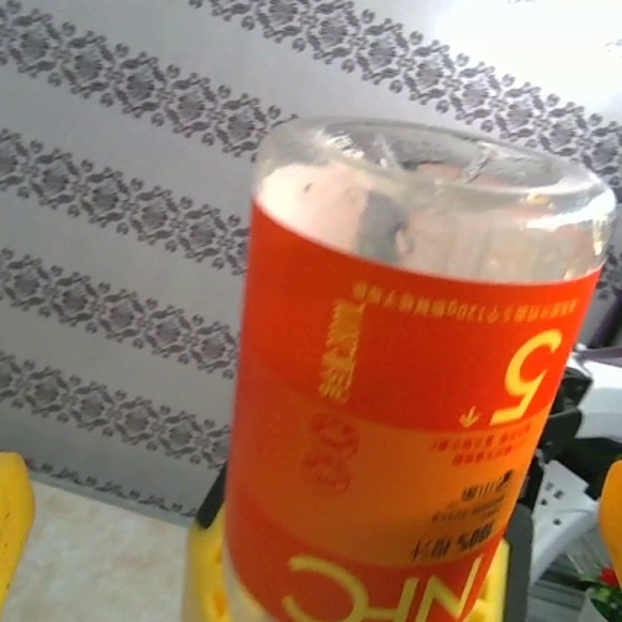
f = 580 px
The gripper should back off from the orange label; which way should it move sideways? Left.
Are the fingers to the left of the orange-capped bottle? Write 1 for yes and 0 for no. 1
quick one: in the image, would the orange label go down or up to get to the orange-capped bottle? Up.
